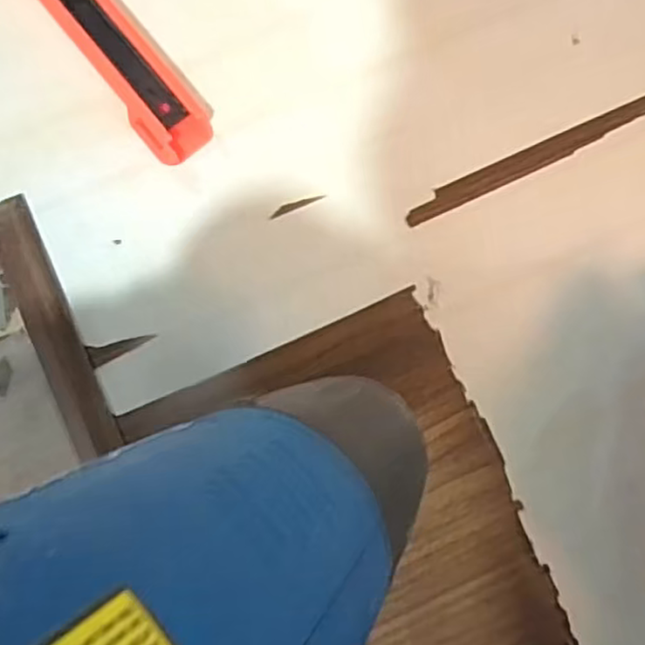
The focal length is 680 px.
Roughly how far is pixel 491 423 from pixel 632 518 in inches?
2.92

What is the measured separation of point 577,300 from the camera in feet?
1.082

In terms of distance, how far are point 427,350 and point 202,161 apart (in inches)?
5.45

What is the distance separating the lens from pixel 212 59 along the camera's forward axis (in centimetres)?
32.4

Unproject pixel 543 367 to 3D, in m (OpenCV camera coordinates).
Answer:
(0.102, 0.021, 0.326)

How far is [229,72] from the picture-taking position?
325 millimetres

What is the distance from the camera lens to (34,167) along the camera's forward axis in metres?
0.306

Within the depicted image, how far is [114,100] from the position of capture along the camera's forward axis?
1.027 ft

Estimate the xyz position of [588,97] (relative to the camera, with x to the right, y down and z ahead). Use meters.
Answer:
(0.130, -0.111, 0.343)

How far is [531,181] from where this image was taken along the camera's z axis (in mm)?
333

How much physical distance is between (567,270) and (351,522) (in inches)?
8.95

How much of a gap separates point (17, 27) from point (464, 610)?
1.116 ft

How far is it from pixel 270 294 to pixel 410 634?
16.3cm

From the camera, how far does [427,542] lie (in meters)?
0.308

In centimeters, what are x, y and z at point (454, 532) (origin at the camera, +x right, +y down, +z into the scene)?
(5.8, 9.3, 31.0)

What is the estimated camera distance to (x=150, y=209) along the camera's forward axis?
1.025 ft

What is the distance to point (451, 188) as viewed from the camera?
330 millimetres

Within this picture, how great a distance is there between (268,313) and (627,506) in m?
0.184
